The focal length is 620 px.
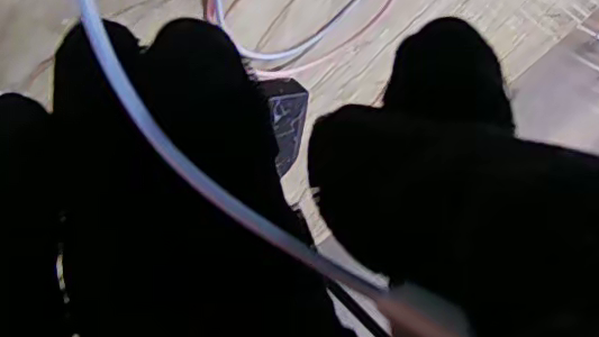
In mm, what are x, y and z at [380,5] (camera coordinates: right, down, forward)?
(38, -76, 278)

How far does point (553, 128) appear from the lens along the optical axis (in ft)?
2.149

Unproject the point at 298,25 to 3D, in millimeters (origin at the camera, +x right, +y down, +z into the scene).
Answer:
(0, -57, 238)

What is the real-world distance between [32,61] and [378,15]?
0.171m

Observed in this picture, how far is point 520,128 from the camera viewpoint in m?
0.642

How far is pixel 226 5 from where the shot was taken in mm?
197

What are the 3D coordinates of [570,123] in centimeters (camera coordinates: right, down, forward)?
(29.6, -5.1, 67.0)

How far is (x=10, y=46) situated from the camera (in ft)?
0.490

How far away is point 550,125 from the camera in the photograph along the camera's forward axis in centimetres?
66.0

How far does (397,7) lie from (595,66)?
558 mm

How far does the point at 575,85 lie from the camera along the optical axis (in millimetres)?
715

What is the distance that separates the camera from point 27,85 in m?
0.163

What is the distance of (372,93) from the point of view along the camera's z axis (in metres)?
0.349

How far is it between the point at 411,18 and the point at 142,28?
0.177 metres

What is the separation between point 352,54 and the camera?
0.292m
